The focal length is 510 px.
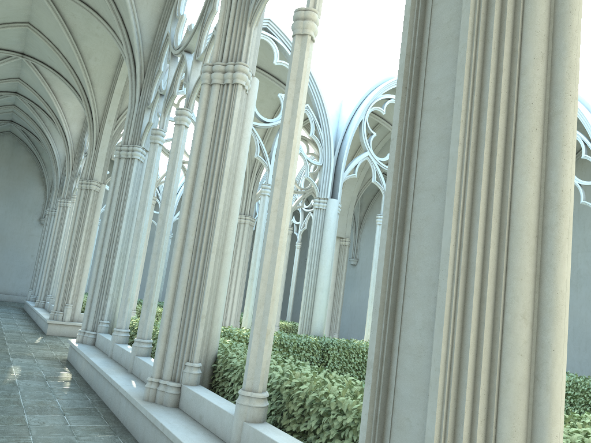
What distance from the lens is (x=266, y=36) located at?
11.5 meters

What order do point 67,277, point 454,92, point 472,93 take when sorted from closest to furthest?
point 472,93
point 454,92
point 67,277

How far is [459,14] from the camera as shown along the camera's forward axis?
2502 millimetres

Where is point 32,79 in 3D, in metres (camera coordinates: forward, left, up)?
(16.72, 8.59, 4.63)

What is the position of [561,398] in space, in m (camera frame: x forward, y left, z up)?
(1.98, -1.03, -0.69)

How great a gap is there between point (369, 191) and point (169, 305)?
61.2ft

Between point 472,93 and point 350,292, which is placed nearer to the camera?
point 472,93

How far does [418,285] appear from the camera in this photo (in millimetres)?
2373

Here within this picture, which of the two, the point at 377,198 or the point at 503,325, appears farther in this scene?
the point at 377,198

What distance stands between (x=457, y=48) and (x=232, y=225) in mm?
3685

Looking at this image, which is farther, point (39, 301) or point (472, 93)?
point (39, 301)

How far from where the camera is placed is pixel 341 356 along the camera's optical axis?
10725 millimetres

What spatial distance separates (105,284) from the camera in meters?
9.23

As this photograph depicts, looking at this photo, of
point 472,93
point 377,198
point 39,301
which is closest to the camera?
point 472,93

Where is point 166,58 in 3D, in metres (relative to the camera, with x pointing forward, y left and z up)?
(9.92, 2.50, 3.16)

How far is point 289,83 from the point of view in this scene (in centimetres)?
440

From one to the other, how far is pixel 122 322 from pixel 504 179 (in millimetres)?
6975

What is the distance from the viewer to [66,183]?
1779cm

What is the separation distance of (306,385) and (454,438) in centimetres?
220

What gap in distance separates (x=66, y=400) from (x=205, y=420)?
2760 millimetres

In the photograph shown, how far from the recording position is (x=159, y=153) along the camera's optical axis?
845 cm

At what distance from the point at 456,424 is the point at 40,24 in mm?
14405

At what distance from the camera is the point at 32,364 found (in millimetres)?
8417
